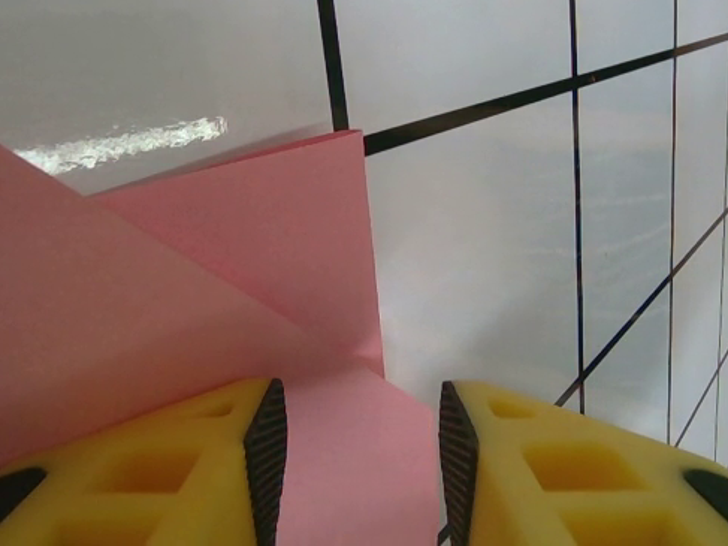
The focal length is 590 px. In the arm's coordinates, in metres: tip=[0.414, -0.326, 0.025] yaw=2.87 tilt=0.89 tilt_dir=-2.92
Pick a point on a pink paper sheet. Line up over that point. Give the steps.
Pink paper sheet: pixel (42, 322)
Spot straight below the gripper: (307, 383)
Offset right in the picture: about -0.043 m
Offset up in the picture: about 0.020 m
Picture right, in the arm's axes = (cos(yaw), sin(yaw)) = (cos(2.87), sin(2.87)) = (-0.963, 0.268)
Picture up, in the arm's axes = (-sin(yaw), cos(yaw)) = (-0.268, -0.963)
Move = offset right * picture right + offset up * picture up = -0.043 * (-0.963, 0.268) + 0.020 * (-0.268, -0.963) = (0.036, -0.031) m
Target = tip + move = (0.414, -0.326) + (0.036, -0.031) = (0.450, -0.357) m
Length of the move = sqrt(0.036^2 + (-0.031)^2) = 0.048 m
Lined up before the move (within 0.02 m)? 0.048 >= 0.02, so no
